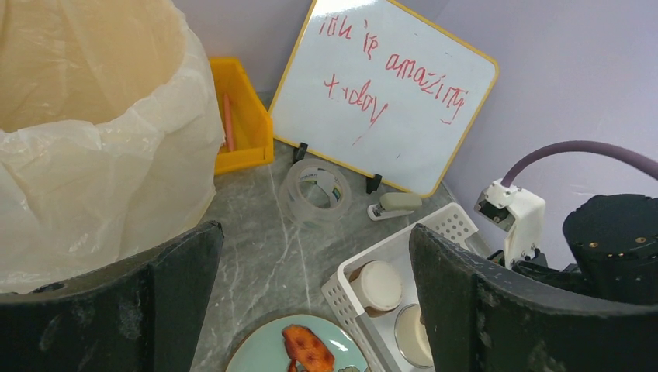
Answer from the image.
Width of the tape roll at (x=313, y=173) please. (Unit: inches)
4.3 in
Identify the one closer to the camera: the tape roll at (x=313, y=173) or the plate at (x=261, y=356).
The plate
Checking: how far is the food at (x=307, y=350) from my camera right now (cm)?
40.9 cm
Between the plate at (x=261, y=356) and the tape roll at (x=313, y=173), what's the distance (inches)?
11.2 in
